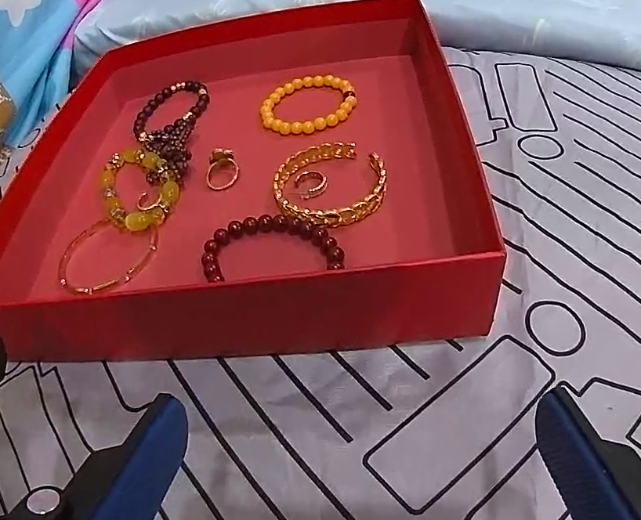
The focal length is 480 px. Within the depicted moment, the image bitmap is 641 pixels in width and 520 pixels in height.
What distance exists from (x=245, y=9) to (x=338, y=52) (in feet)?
0.341

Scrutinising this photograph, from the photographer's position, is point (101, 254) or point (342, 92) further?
point (342, 92)

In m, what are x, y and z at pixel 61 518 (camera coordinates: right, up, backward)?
(-0.044, -0.042, -0.064)

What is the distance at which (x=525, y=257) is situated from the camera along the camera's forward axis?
0.663ft

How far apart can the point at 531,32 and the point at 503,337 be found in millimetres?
245

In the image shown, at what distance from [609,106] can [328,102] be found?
0.608ft

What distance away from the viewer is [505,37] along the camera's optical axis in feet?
1.020

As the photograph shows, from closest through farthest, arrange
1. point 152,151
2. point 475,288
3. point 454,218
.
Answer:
point 475,288, point 454,218, point 152,151

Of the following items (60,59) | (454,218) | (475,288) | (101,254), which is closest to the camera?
(475,288)

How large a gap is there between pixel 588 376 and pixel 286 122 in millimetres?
216

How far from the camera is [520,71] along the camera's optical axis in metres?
0.294

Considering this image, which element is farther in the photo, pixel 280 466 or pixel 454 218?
pixel 454 218

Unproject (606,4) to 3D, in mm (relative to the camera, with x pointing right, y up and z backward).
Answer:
(228, 214, -308)

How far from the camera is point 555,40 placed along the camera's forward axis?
298mm

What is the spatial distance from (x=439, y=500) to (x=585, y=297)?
0.345 ft

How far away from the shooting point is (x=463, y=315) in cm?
16.8

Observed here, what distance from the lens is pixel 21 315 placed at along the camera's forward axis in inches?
6.87

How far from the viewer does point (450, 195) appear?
228 mm

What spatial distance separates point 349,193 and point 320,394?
10.9 cm

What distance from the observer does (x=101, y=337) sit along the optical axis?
186 mm

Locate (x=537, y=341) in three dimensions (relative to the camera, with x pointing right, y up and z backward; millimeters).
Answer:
(85, -32, -176)

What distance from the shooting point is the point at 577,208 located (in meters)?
0.215
